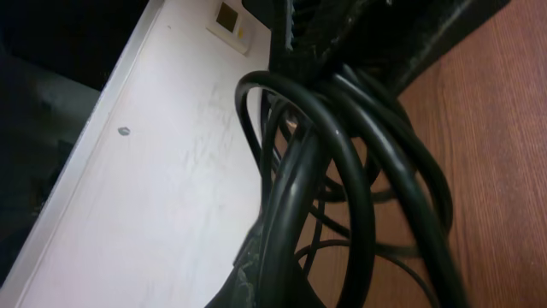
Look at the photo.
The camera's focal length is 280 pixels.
Relative to the camera, the surface at <383, 233> sits at a depth of 40 cm.
A straight line from the surface at <222, 88> to the surface at <163, 222> would be 34 cm long.
Measured from the camera, the surface at <213, 101> is 66 cm away.
From the camera's viewpoint, the farther of the surface at <188, 20> and the surface at <91, 220> is the surface at <188, 20>.
